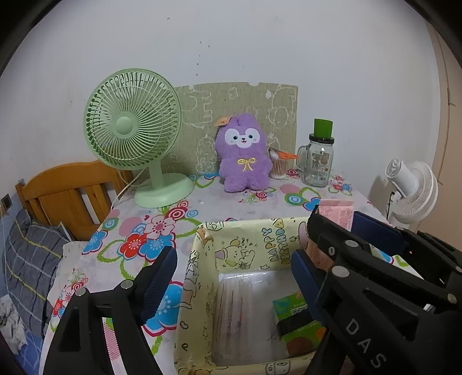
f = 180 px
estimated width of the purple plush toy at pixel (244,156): 12.3 cm
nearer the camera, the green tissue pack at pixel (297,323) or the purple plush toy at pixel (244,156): The green tissue pack
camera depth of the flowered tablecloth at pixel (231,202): 41.2 cm
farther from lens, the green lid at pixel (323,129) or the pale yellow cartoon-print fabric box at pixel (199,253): The green lid
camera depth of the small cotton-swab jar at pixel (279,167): 48.5 cm
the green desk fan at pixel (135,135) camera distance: 27.7 cm
